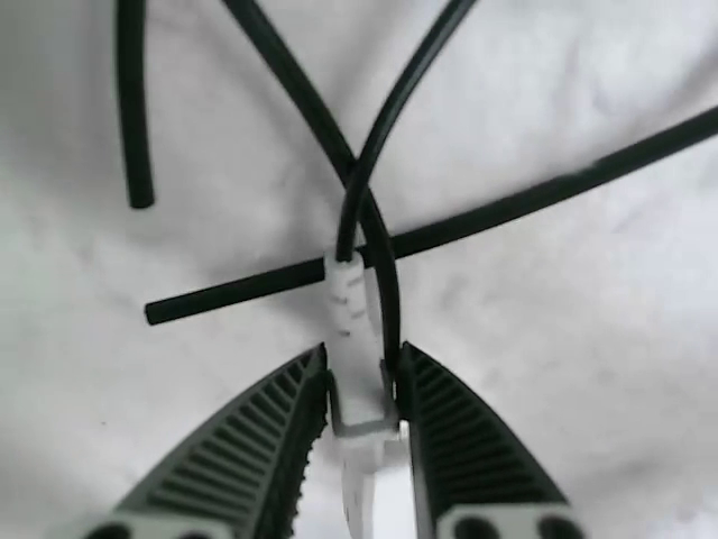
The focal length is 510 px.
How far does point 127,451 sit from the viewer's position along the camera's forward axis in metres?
0.187

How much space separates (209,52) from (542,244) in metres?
0.078

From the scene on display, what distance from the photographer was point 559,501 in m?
0.079

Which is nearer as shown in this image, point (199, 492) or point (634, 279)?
point (199, 492)

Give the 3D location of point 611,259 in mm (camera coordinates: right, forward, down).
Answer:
(57, 111, -1)

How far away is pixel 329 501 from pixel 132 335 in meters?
0.106

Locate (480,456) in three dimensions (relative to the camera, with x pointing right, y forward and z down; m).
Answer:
(0.022, 0.088, 0.033)

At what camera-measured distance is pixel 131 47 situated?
0.090 metres

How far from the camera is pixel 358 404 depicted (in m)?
0.115

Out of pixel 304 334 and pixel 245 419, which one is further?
pixel 304 334

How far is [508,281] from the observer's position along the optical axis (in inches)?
4.67

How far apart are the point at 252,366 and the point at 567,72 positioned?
0.108 metres

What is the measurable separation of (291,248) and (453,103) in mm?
48

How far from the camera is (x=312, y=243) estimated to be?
11.7 cm

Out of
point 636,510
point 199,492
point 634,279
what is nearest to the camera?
point 199,492

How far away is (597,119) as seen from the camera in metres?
0.092

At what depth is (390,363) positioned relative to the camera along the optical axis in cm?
12.8

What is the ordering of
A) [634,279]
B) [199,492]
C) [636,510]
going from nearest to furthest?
[199,492] → [634,279] → [636,510]

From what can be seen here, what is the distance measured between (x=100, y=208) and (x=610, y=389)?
0.137 m

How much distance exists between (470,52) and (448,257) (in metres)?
0.046

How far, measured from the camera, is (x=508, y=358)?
0.135 m

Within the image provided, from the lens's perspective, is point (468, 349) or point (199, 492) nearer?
point (199, 492)

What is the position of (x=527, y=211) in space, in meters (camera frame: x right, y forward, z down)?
(0.037, 0.106, -0.011)
